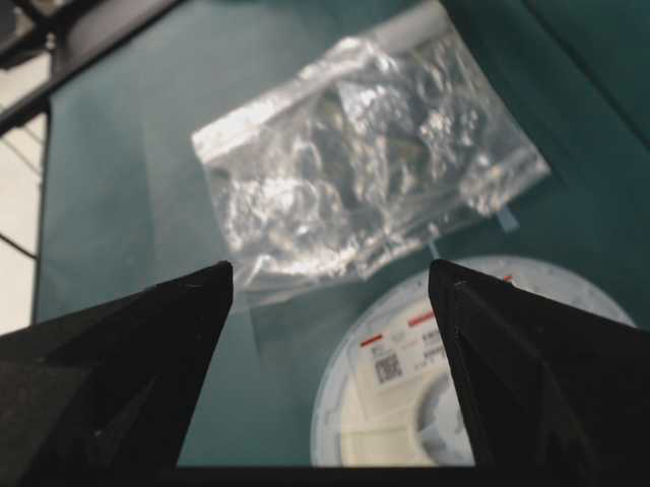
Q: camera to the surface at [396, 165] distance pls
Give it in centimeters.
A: 44.6
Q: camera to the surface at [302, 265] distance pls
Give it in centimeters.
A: 44.4
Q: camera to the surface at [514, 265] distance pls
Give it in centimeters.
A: 36.5
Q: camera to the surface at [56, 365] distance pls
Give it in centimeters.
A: 9.0
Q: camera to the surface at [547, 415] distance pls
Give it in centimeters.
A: 7.9
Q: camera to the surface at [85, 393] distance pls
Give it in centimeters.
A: 9.2
